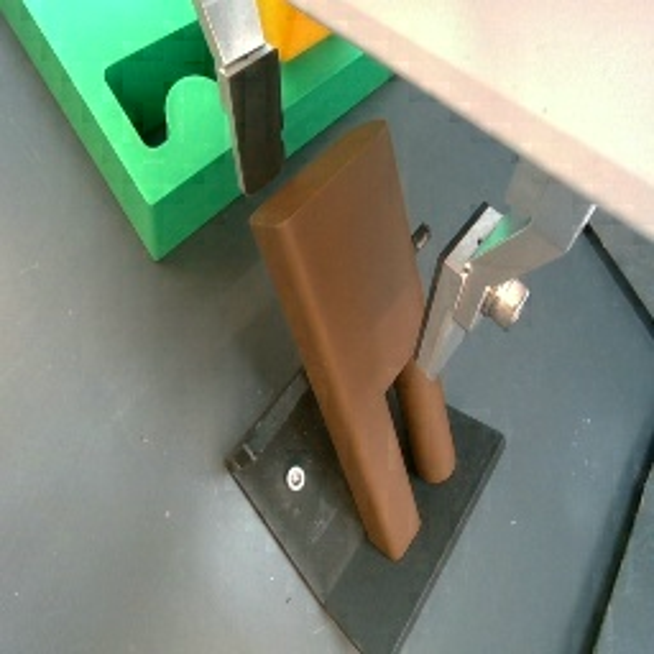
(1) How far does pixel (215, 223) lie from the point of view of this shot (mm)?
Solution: It's about 241 mm away.
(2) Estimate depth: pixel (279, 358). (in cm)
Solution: About 23.6 cm from the camera.
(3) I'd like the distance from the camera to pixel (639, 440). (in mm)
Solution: Roughly 317 mm.
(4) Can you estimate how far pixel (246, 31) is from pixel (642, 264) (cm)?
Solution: Somewhere around 36.1 cm.
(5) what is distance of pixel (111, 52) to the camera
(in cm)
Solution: The camera is 19.0 cm from pixel (111, 52).
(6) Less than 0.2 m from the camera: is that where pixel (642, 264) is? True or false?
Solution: false
